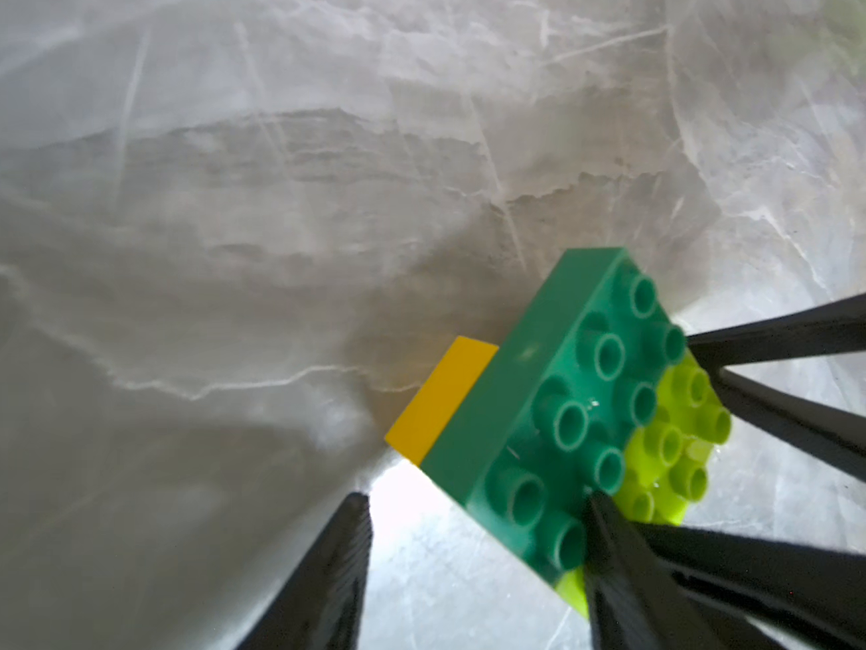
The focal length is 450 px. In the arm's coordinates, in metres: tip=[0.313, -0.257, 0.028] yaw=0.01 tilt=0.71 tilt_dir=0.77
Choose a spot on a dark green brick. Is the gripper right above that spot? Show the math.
Dark green brick: pixel (563, 412)
Going straight down, the gripper lands at: (472, 522)
Offset right in the image ≈ 0.011 m
Offset up in the image ≈ 0.025 m
Image right, in the arm's axes = (cos(yaw), sin(yaw)) = (cos(0.01), sin(0.01)) = (1.000, 0.010)
Image up, in the arm's axes = (-sin(yaw), cos(yaw)) = (-0.010, 1.000)
Move = offset right × image right + offset up × image up = 0.011 × (1.000, 0.010) + 0.025 × (-0.010, 1.000) = (0.011, 0.025) m
Goal = tip + move = (0.313, -0.257) + (0.011, 0.025) = (0.324, -0.232) m
Length of the move = √(0.011² + 0.025²) = 0.027 m
Lined up (within 0.02 m)? 0.027 ≥ 0.02, so no
